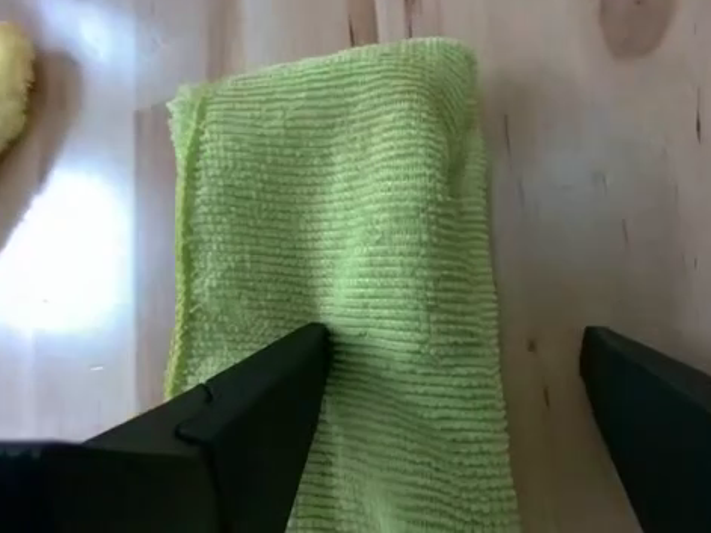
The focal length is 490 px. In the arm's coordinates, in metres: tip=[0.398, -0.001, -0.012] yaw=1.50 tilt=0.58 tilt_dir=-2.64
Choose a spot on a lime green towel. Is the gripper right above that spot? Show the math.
Lime green towel: pixel (331, 231)
Spot straight below the gripper: (465, 351)
Gap right in the image ≈ -0.027 m
Gap up in the image ≈ 0.026 m
Image right, in the arm's axes = (cos(yaw), sin(yaw)) = (cos(1.50), sin(1.50)) = (0.071, 0.997)
Image up, in the arm's axes = (-sin(yaw), cos(yaw)) = (-0.997, 0.071)
Move = gap right × image right + gap up × image up = -0.027 × (0.071, 0.997) + 0.026 × (-0.997, 0.071) = (-0.028, -0.025) m
Target = tip + move = (0.398, -0.001) + (-0.028, -0.025) = (0.370, -0.026) m
Length of the move = √((-0.028)² + (-0.025)²) = 0.038 m
Lined up (within 0.02 m)? 0.038 ≥ 0.02, so no
